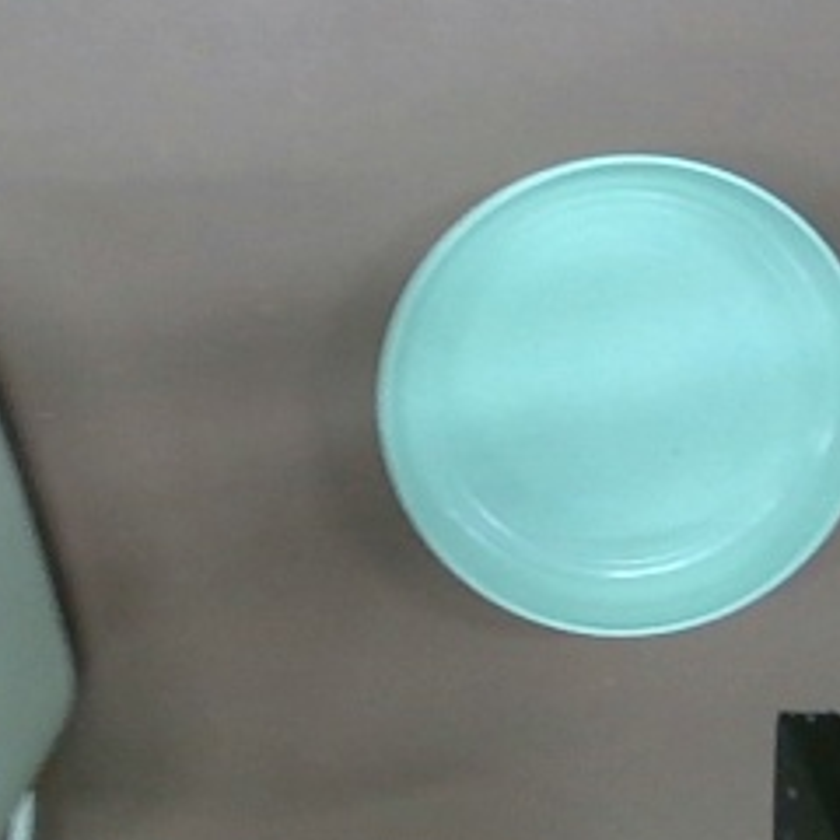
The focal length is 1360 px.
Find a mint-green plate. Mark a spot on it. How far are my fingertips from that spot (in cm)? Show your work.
Where the fingertips would meet: pixel (380, 741), depth ≈ 16.4 cm
Mint-green plate: pixel (631, 351), depth ≈ 55.7 cm
Forward = object depth - fingertip depth = 55.7 - 16.4 = 39.3 cm
Right of the fingertips ≈ 7.8 cm
Down from the fingertips ≈ -1.2 cm
Distance = sqrt(forward^2 + right^2 + down^2) = sqrt(39.3^2 + 7.8^2 + (-1.2)^2) = 40.1 cm
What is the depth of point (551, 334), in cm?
55.5
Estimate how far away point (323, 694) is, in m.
0.582
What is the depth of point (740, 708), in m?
0.587
